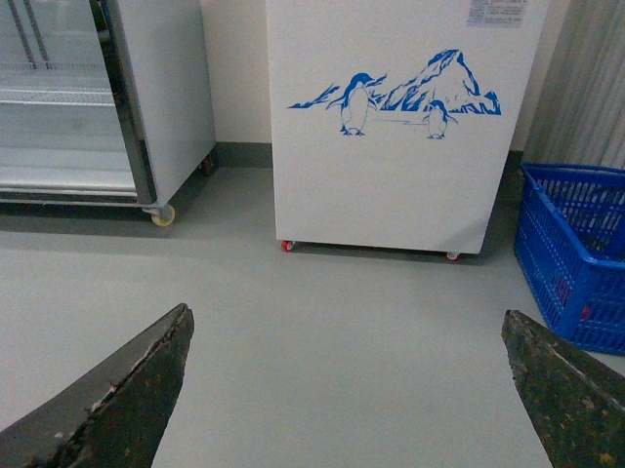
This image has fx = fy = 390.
Q: Is the point at x=138, y=434 further away from the camera than the point at x=473, y=223? Reply YES or NO.
A: NO
Q: So how far is the point at x=117, y=411 from the point at x=355, y=105 (cm)?
A: 77.1
Q: So how far away from us is the point at x=557, y=420 in this picture (cm)?
A: 8.0
Q: Is the point at x=117, y=411 more in the foreground than the point at x=438, y=153? Reply YES or NO.
A: YES
Q: In this picture, how far from the camera is the point at x=335, y=144 (cm)?
A: 81.5
Q: Tell me how far it is between the point at x=557, y=420 and the point at x=438, y=153. (Unit: cm)
A: 78.3
Q: What's the spatial distance between the point at x=335, y=144 and the point at x=138, y=434 (cm)?
A: 78.0
Q: How much distance separates the camera from the point at x=355, y=105 (cm)?
A: 77.0
